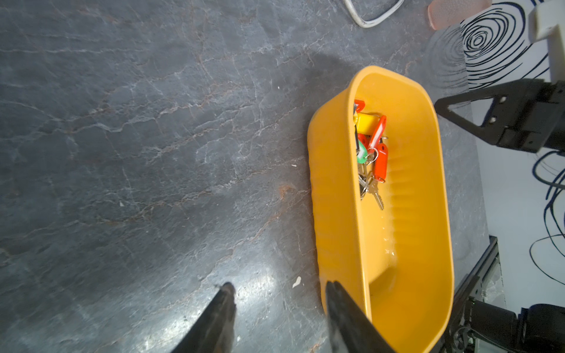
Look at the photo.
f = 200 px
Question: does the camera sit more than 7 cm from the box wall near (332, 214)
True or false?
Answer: true

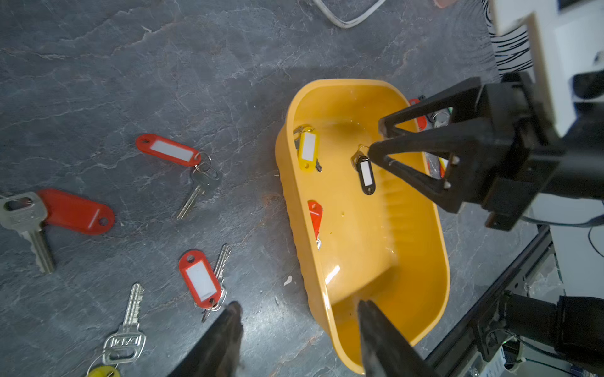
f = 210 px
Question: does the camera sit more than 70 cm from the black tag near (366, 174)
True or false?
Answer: false

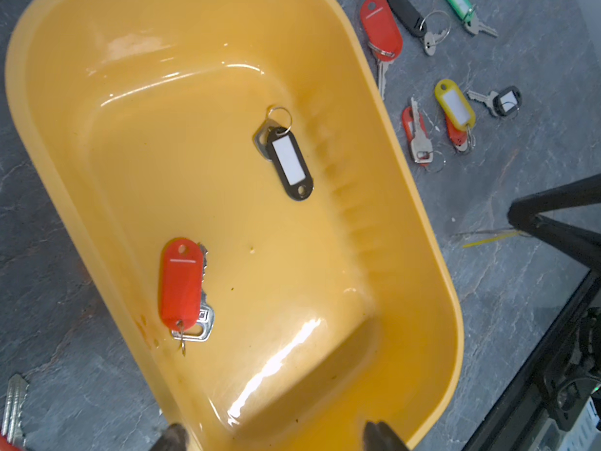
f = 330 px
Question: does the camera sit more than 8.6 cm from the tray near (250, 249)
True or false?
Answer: true

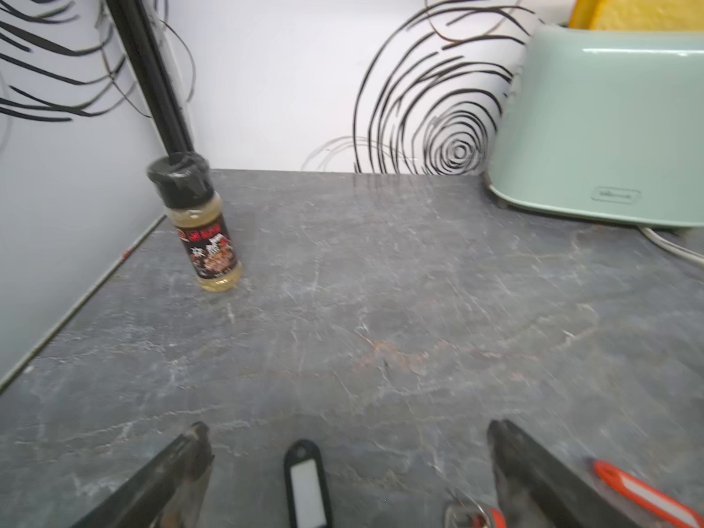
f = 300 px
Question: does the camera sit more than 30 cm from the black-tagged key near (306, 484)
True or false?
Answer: false

